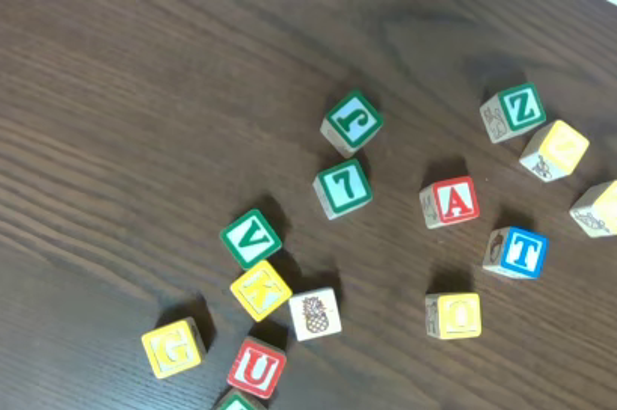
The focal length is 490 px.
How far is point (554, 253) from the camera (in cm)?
38.0
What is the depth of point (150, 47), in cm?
34.4
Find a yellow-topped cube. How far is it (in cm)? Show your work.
Location: (558, 145)
Opposite edges: (534, 136), (575, 167)
Apparent size = √((575 − 534)² + (167 − 136)²) = 51 px
Physical size ≈ 3.7 cm
Depth = focal length × physical size ÷ apparent size = 490 × 3.7 ÷ 51 = 35.5 cm
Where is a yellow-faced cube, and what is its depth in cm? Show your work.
Location: (260, 288)
Opposite edges: (245, 272), (275, 308)
Apparent size = √((275 − 245)² + (308 − 272)²) = 47 px
Physical size ≈ 3.0 cm
Depth = focal length × physical size ÷ apparent size = 490 × 3.0 ÷ 47 = 31.3 cm
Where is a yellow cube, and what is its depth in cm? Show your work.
Location: (172, 344)
Opposite edges: (148, 358), (200, 338)
Apparent size = √((200 − 148)² + (358 − 338)²) = 56 px
Physical size ≈ 3.5 cm
Depth = focal length × physical size ÷ apparent size = 490 × 3.5 ÷ 56 = 30.6 cm
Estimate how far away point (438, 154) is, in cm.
37.0
